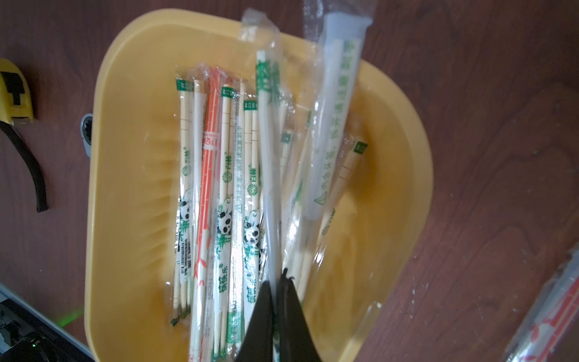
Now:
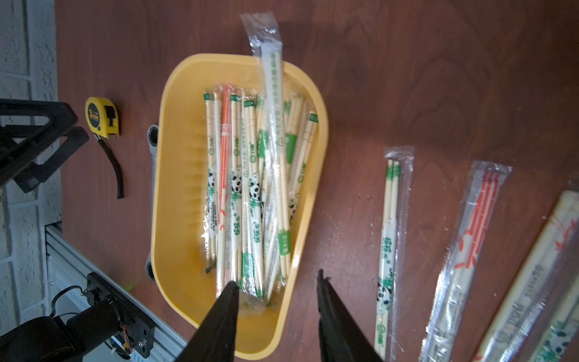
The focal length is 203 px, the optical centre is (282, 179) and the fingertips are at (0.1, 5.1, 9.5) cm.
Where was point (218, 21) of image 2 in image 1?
out of view
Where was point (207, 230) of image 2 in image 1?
[176, 275]
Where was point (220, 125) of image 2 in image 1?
[202, 133]
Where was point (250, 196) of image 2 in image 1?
[244, 241]
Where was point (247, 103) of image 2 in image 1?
[249, 105]
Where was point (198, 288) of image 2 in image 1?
[161, 349]
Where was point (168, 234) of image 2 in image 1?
[113, 282]
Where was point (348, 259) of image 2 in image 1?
[375, 327]
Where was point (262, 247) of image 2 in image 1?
[257, 308]
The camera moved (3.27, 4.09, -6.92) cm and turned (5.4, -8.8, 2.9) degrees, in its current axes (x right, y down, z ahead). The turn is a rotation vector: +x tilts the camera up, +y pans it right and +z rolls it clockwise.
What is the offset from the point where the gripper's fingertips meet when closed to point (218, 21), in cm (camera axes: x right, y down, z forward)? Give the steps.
Same point in image 1: out of view, so can't triangulate
Depth by eye ≈ 22.9 cm
Right of the camera ≈ -7.2 cm
Down from the camera ≈ -16.6 cm
From the fingertips = (right, down, depth) − fingertips = (-7.2, -16.6, 22.9) − (0.1, 5.1, 9.5) = (-7.3, -21.7, 13.4) cm
If I closed now, would that point be between the fingertips? no
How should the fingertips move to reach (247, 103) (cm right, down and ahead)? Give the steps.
Same point in image 1: (249, 105)
Lens distortion: small
Without the rotation = (249, 105) rotated by (-5.4, 8.8, -2.9) degrees = (278, 128)
Parallax in x = 278 − 247 = 31 px
Pixels from centre = 278 − 282 = -4 px
Depth = (focal length × move right − pixels from centre × move ahead) / parallax = (203 × 3.27 − (-4) × (-6.92)) / 31 = (663.81 − 27.68) / 31 = 636.13 / 31 = 20.5 cm
Right of the camera ≈ -3.5 cm
Down from the camera ≈ -7.1 cm
From the fingertips = (right, down, depth) − fingertips = (-3.5, -7.1, 20.5) − (0.1, 5.1, 9.5) = (-3.6, -12.2, 11.0) cm
If I closed now, would that point be between the fingertips? no
